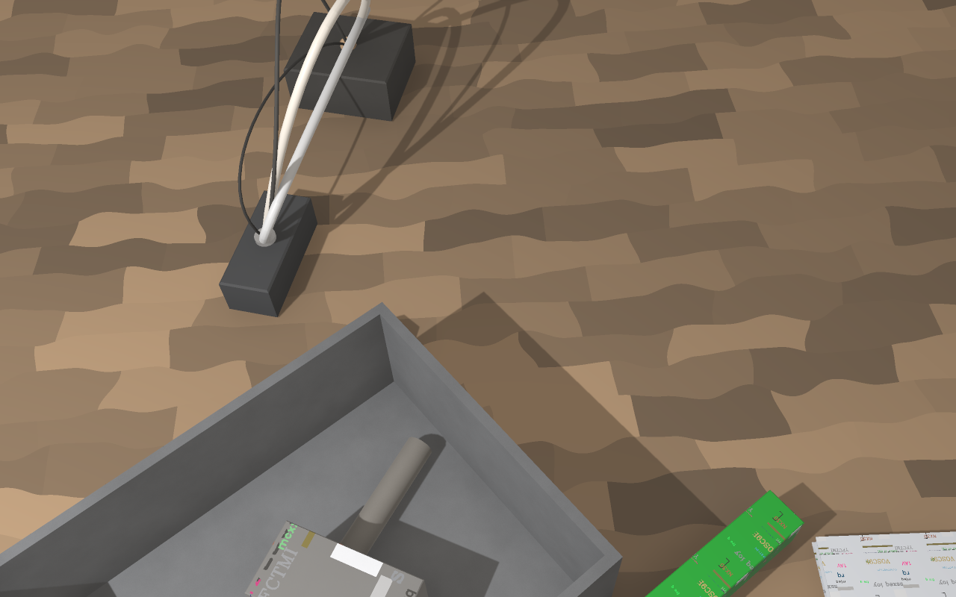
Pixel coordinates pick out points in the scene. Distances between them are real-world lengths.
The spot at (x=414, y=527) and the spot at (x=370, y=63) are 55.2 cm apart.
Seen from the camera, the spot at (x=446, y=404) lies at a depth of 79.2 cm.
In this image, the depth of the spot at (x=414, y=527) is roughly 81.2 cm.
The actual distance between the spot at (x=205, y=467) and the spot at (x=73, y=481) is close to 16.3 cm.
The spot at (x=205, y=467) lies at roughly 77.8 cm from the camera.
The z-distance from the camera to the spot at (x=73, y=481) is 85.1 cm.
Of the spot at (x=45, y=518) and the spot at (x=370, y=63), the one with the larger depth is the spot at (x=370, y=63).
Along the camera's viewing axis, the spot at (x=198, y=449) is 75.4 cm out.
